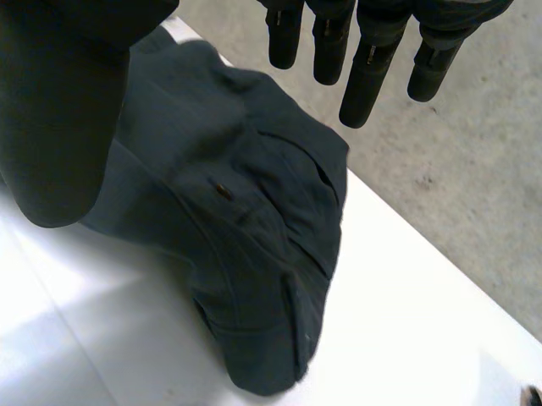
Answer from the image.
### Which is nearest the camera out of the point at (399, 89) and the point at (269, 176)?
The point at (269, 176), I think.

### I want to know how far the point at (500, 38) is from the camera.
Around 478 mm.

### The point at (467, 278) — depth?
I'd say 523 mm.

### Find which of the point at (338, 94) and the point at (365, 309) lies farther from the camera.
the point at (338, 94)

